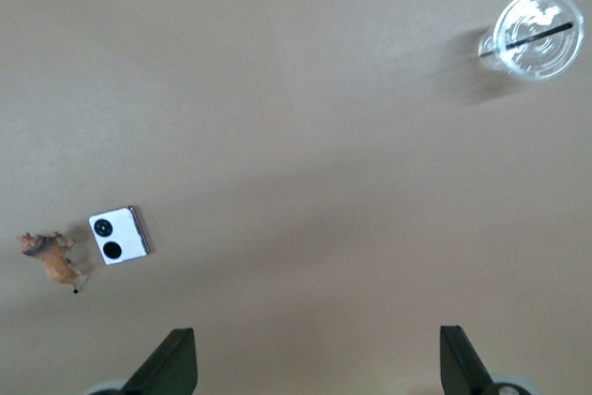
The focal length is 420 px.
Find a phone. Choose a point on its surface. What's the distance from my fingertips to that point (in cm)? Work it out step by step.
Where the fingertips would meet: at (318, 334), depth ~ 16.4 cm
Phone: at (118, 232), depth ~ 67.1 cm
Ahead = object depth - fingertip depth = 67.1 - 16.4 = 50.7 cm
Right of the fingertips ~ -35.9 cm
Down from the fingertips ~ 2.0 cm
Straight-line distance = sqrt(ahead**2 + right**2 + down**2) = sqrt(50.7**2 + (-35.9)**2 + 2.0**2) = 62.2 cm
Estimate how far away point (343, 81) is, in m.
0.616
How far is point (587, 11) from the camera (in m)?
0.575
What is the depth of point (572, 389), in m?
0.703
